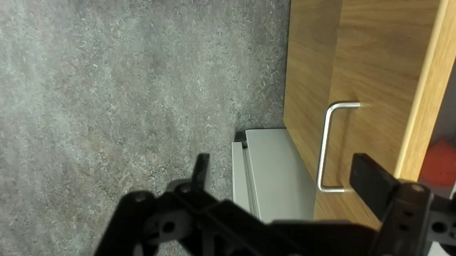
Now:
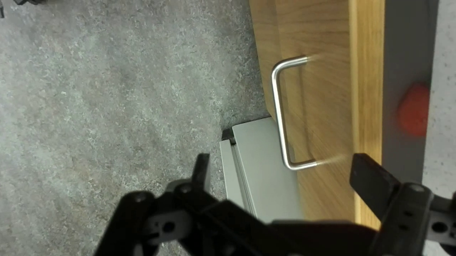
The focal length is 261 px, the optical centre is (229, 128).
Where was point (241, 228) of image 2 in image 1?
on the gripper
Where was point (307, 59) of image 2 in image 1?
[360, 104]
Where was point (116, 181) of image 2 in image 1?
[124, 157]
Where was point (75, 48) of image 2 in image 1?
[115, 26]
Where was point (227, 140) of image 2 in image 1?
[239, 143]
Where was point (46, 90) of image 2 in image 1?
[79, 59]
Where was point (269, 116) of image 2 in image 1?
[283, 127]
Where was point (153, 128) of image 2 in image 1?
[171, 115]
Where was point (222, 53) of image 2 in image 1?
[252, 60]
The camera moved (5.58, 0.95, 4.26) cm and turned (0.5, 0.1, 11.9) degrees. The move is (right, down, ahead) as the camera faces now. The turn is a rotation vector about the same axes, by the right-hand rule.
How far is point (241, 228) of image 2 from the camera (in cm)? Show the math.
Match in image 1: it moves with the camera, so can't triangulate
Depth by eye ≈ 8.5 cm
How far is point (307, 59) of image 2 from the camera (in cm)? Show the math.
Match in image 1: (360, 104)
Lens distortion: small
Without the rotation = (360, 104) rotated by (-0.5, -0.1, -11.9) degrees = (352, 80)
Shift in x = 352 - 307 = 45 px
Pixels from centre = 352 - 229 = 123 px
Depth = (focal length × move right - pixels from centre × move ahead) / shift = (261 × 5.58 - 123 × 4.26) / 45 = (1456.38 - 523.98) / 45 = 932.4 / 45 = 20.7 cm
